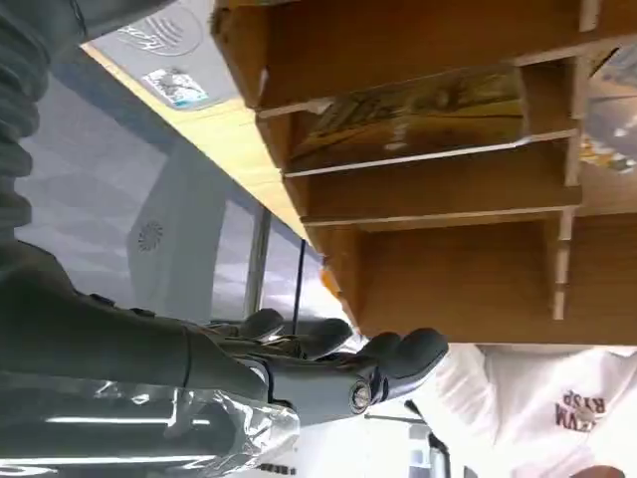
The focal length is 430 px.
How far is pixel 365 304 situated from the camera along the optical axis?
243 millimetres

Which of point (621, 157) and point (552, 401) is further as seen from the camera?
point (552, 401)

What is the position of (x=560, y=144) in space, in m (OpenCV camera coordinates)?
(0.087, -0.034, 0.155)

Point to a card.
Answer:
(413, 111)

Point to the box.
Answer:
(453, 270)

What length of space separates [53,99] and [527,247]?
6.011ft

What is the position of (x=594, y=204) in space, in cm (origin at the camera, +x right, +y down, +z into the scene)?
(13.7, -1.7, 21.3)

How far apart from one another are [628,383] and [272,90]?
87.2 centimetres

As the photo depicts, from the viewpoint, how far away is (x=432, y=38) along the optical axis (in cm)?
13.7

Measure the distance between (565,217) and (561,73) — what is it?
0.165 feet

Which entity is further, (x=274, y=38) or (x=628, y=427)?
(x=628, y=427)

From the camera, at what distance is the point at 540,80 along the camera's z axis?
143 mm

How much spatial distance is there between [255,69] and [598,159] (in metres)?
0.154

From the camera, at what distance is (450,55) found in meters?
0.132

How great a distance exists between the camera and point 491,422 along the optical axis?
2.388 ft

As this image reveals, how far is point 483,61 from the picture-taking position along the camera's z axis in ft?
0.417

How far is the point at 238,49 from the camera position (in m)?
0.143

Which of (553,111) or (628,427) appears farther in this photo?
(628,427)

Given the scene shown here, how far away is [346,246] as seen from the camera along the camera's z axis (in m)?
0.235
